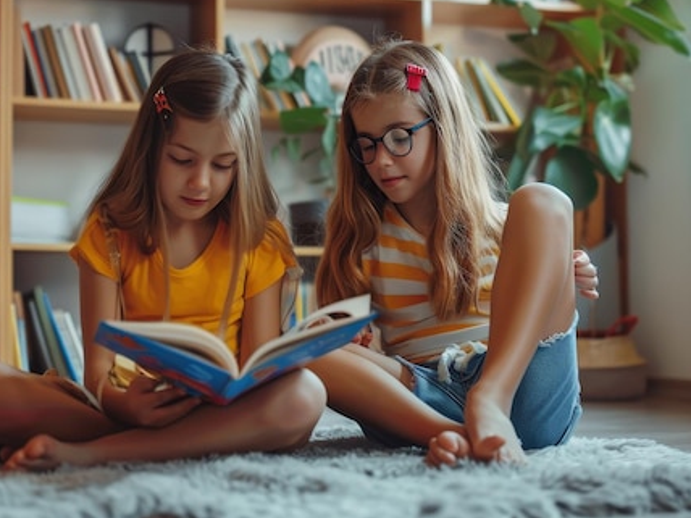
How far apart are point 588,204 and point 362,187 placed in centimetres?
160

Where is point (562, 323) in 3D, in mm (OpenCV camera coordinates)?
(297, 88, 1564)

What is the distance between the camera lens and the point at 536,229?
4.83 feet

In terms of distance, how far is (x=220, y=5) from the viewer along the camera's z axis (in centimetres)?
317

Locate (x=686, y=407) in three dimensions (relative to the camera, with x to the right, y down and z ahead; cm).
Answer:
(85, 37, 285)

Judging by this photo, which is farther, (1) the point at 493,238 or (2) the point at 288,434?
(1) the point at 493,238

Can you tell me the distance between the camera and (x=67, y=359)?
306 centimetres

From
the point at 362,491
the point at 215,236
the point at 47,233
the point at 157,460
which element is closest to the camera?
the point at 362,491

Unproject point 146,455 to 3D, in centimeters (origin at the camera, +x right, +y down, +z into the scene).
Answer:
(-25, 24, 140)

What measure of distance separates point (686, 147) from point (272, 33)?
1277 millimetres

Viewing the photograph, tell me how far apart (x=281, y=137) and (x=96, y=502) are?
2.49 metres

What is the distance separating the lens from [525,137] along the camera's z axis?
3313 mm

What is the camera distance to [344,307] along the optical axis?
4.06ft

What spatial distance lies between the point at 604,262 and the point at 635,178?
10.9 inches

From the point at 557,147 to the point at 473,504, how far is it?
2.40 meters

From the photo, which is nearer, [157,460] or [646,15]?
[157,460]

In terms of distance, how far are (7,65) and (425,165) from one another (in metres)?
1.66

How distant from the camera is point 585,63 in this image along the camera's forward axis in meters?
3.39

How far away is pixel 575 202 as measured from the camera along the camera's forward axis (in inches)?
129

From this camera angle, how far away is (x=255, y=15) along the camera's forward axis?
3.48 meters

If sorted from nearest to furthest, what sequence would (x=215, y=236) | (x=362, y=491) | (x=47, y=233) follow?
1. (x=362, y=491)
2. (x=215, y=236)
3. (x=47, y=233)

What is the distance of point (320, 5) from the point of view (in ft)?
11.3

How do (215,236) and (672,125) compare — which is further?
(672,125)
